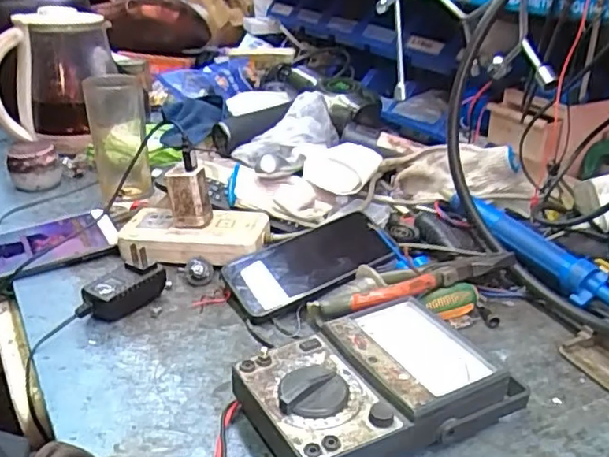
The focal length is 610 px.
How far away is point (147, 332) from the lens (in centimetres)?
53.2

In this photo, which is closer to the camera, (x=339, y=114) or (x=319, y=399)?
(x=319, y=399)

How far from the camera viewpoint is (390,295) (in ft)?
1.687

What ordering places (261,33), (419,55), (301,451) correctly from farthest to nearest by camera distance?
1. (261,33)
2. (419,55)
3. (301,451)

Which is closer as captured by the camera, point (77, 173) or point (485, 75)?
point (485, 75)

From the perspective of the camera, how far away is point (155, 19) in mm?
1198

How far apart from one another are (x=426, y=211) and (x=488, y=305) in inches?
5.92

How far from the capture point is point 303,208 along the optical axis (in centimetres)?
68.2

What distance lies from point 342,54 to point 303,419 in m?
0.880

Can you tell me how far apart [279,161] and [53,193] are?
1.042 ft

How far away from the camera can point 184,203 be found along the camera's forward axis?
2.063 ft

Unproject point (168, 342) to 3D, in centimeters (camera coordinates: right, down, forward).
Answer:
(-11.7, 9.8, 52.2)

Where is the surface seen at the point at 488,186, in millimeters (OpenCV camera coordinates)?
(220, -50, 733)

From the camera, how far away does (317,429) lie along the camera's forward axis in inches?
14.74

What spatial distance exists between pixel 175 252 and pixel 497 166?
1.269 ft

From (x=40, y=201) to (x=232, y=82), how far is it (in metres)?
0.433

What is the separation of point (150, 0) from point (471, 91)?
699 mm

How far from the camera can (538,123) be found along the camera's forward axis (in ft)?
2.388

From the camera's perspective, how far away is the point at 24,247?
647 mm

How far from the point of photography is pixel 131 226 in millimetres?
658

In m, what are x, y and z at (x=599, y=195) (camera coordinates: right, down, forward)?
(0.299, -0.034, 0.619)

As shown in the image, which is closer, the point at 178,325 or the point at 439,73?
the point at 178,325

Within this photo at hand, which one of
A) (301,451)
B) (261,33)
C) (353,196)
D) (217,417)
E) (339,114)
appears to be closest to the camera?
(301,451)
